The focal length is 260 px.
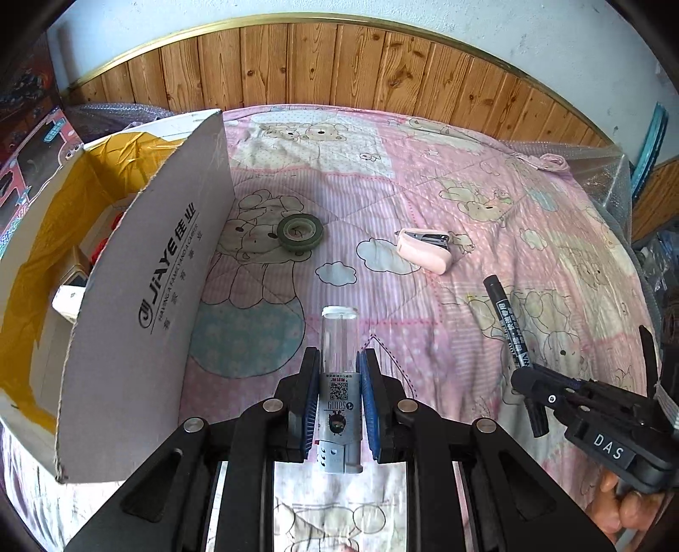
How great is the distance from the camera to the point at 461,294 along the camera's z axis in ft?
0.81

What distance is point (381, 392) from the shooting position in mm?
89

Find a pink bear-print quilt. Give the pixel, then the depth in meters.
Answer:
[403, 191], 0.328 meters

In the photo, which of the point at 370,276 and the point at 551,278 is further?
the point at 551,278

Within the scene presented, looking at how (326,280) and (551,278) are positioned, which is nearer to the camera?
(326,280)

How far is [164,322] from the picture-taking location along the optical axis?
149mm

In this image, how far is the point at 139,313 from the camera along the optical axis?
120 millimetres

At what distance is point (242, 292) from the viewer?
225 millimetres

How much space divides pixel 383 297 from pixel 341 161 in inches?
9.20

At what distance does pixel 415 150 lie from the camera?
405 millimetres

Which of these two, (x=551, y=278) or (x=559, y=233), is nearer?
(x=551, y=278)

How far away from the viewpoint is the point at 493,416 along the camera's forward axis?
180 millimetres

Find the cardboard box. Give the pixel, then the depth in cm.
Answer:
[140, 297], 12.2 cm

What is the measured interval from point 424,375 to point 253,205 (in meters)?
0.26

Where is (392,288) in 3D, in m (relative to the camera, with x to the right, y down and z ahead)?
(0.050, 0.000, 0.242)

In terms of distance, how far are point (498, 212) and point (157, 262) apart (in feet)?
1.38

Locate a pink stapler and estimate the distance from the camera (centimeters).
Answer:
[425,251], 24.7 centimeters

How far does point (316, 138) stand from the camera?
0.39 m

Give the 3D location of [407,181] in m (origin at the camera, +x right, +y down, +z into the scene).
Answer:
(0.097, -0.151, 0.342)

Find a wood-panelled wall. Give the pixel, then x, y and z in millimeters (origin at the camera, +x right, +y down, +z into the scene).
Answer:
[340, 64], at (2, -433, 368)

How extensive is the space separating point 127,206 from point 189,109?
0.32m

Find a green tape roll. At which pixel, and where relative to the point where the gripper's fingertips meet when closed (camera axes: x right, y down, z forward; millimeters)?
(300, 230), offset (-41, -96, 142)
